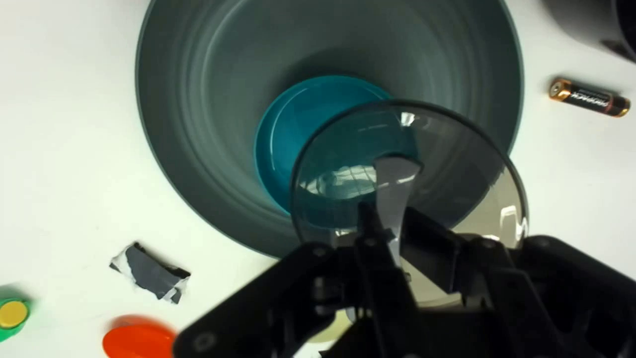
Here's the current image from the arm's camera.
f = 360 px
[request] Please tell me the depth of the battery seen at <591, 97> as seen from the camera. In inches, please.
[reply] 9.3 in
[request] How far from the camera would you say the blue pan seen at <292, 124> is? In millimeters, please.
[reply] 271 mm
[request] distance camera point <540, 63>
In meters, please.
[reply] 0.242 m
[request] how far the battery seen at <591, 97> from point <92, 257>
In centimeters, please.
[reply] 45.2 cm
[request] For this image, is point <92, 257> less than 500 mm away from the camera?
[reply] yes
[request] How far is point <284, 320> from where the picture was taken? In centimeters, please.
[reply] 10.0 cm
